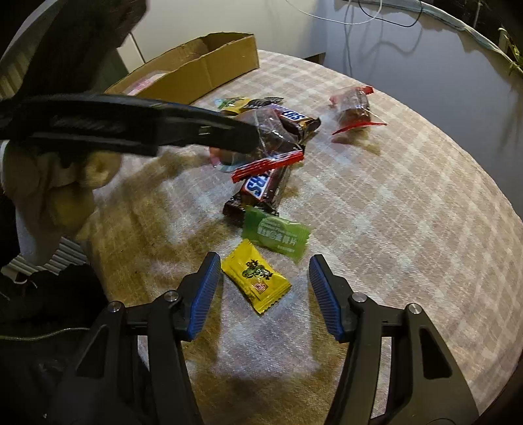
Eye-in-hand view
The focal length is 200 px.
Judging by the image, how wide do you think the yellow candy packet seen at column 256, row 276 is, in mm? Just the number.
25
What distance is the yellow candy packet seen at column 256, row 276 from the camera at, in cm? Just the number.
12.2
